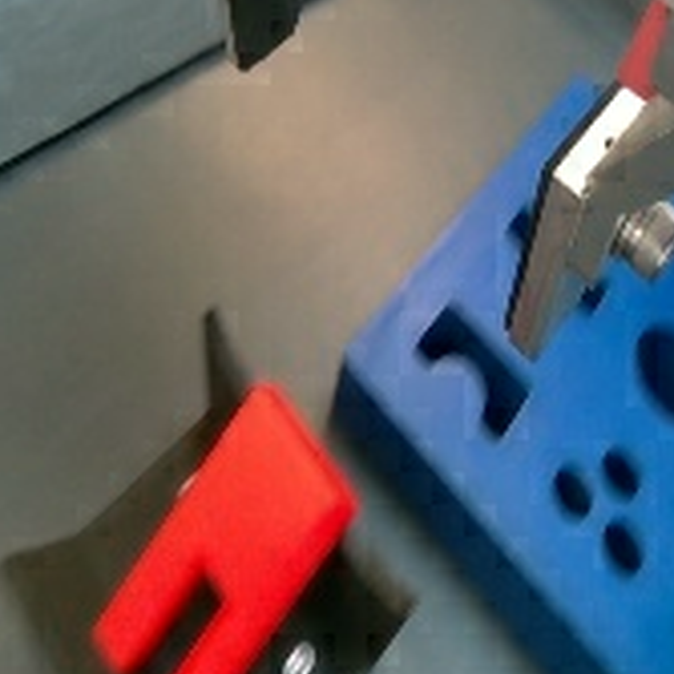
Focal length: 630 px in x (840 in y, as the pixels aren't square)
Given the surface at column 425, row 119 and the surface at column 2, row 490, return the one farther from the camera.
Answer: The surface at column 425, row 119.
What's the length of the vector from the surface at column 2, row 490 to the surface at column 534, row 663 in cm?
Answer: 25.3 cm.
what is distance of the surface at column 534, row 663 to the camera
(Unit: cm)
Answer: 29.5 cm.
